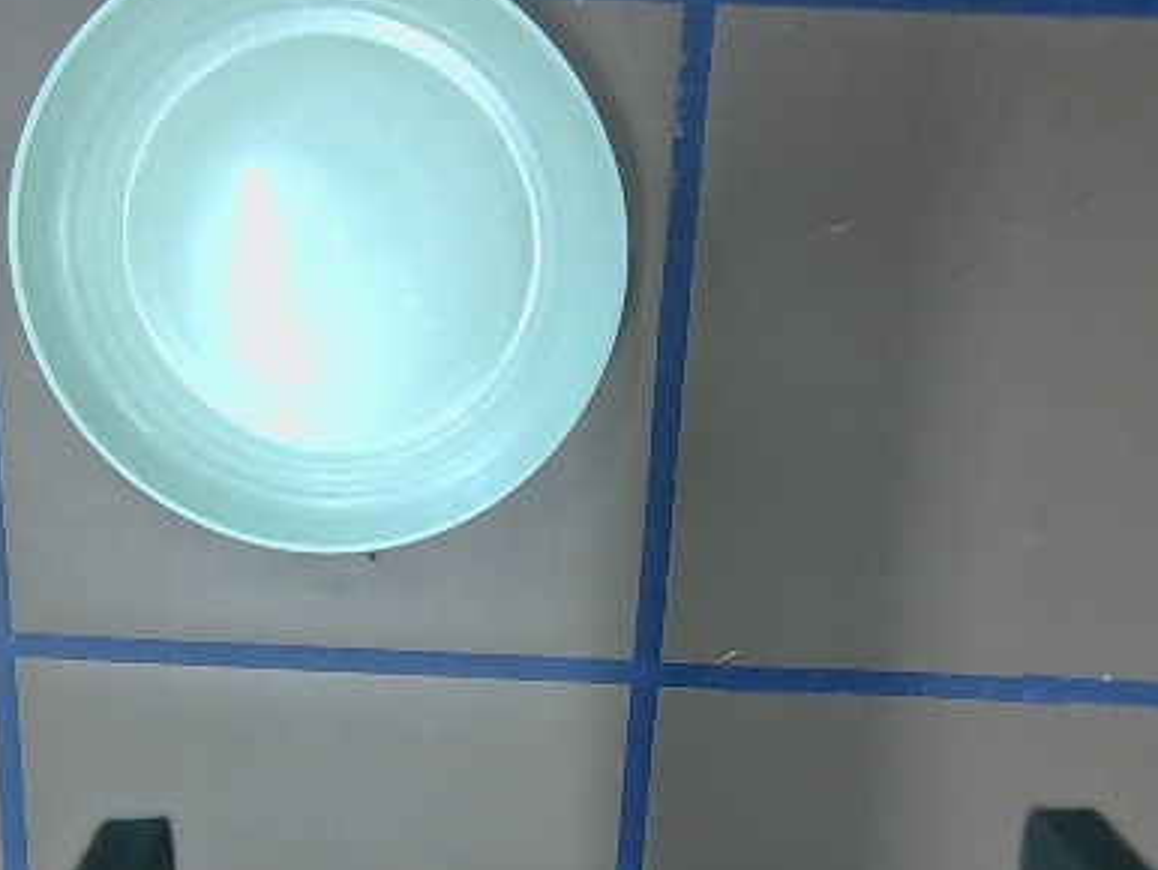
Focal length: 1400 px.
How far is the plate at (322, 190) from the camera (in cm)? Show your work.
Actual size ~ 19.5 cm
Edge pixels: (10, 238), (625, 238)
Apparent size = 625 - 10 = 615 px
Distance from the camera = focal length * actual size / apparent size = 1400 * 19.5 / 615 = 44.4 cm
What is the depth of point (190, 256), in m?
0.462
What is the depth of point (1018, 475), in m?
0.485
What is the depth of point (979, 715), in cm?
51.4
